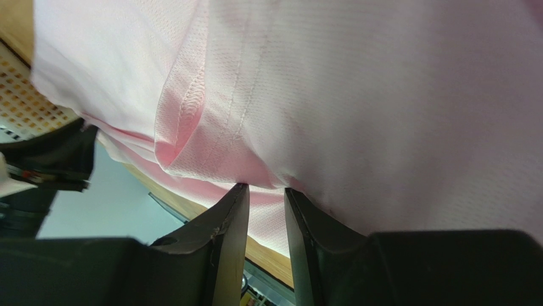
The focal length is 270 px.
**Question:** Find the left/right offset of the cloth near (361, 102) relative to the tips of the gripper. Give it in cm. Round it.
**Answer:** 3 to the right

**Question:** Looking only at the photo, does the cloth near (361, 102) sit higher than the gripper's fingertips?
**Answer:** yes

